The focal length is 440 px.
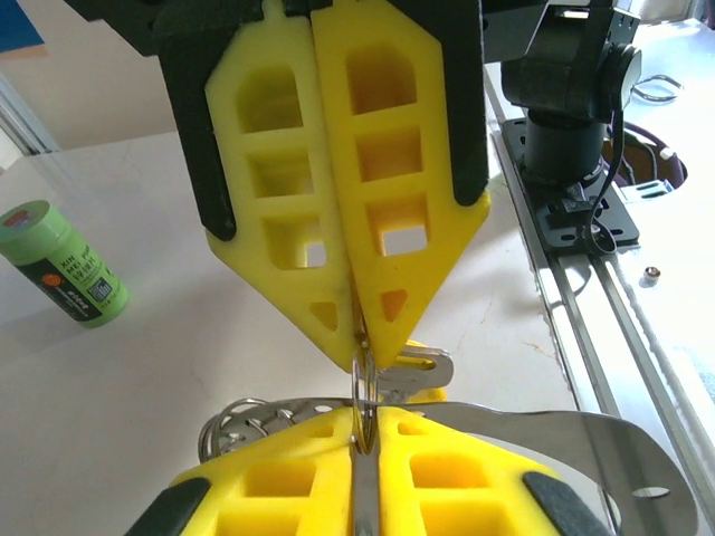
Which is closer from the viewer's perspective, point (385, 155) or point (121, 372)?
point (385, 155)

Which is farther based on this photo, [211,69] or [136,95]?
[136,95]

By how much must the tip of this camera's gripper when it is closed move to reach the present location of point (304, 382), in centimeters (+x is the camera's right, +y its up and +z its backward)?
(-3.9, -4.6, -21.5)

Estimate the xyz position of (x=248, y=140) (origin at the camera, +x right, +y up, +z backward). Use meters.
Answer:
(-0.018, 0.021, -0.073)

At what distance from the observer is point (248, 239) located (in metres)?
0.078

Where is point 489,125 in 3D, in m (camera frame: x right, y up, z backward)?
(0.146, 0.157, -0.484)

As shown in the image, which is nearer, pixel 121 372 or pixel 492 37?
pixel 492 37

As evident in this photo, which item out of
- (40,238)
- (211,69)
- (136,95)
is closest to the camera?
(211,69)

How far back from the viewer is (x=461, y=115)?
2.72 inches

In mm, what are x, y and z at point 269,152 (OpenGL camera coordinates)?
(-15, 19, -74)

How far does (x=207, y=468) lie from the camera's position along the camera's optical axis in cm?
6.9

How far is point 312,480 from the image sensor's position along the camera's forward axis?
0.224 ft

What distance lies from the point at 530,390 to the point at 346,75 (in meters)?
0.255

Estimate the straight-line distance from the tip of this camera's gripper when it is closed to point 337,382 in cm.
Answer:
21.5

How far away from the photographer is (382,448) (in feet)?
0.242

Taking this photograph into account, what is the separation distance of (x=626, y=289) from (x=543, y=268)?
57 millimetres

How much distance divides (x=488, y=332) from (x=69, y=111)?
76.5 centimetres

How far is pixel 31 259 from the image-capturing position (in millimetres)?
328

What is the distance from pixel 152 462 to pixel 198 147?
11.18 inches

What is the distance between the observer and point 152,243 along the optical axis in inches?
18.08

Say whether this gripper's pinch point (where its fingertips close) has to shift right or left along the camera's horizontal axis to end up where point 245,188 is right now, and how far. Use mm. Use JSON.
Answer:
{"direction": "left", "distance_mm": 21}

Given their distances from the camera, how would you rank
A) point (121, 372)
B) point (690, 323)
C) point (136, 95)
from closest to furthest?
point (690, 323) → point (121, 372) → point (136, 95)

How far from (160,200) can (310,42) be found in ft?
1.650

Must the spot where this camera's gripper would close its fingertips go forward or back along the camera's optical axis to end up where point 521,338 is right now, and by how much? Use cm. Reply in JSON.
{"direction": "forward", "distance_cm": 20.5}

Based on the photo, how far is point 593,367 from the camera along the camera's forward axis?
275 mm

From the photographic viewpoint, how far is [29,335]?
39.8 cm

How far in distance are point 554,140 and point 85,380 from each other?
424mm
